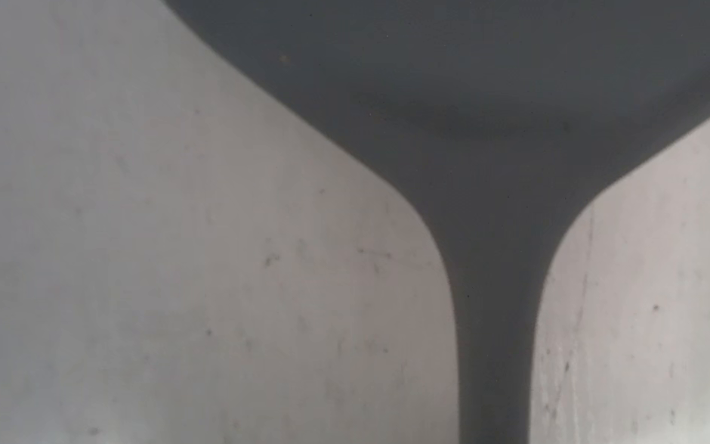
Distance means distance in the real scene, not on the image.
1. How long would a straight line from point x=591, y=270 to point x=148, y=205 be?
about 3.1in
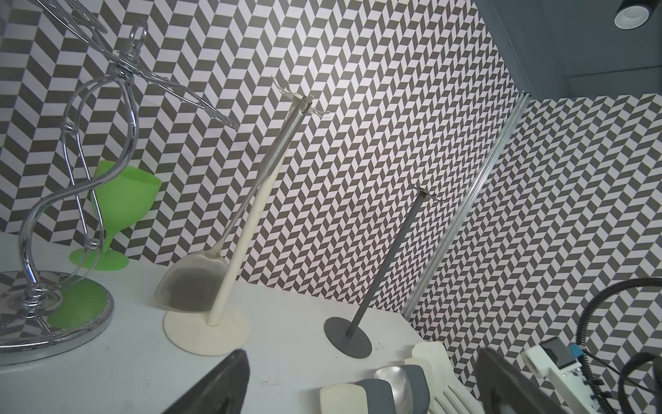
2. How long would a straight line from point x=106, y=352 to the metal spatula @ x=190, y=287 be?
about 4.7in
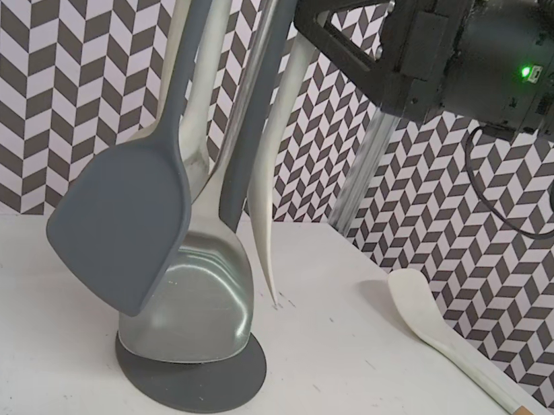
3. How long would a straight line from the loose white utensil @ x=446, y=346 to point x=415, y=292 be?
about 3.3in
